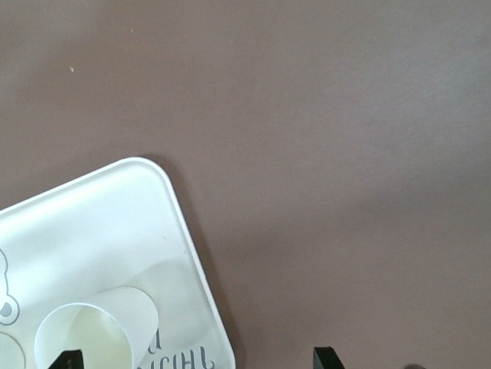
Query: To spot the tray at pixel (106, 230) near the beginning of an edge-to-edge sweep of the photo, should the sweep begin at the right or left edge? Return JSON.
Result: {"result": "left"}
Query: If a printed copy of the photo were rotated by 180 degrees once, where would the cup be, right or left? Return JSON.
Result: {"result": "right"}
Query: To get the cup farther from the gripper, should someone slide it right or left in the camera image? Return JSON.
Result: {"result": "left"}
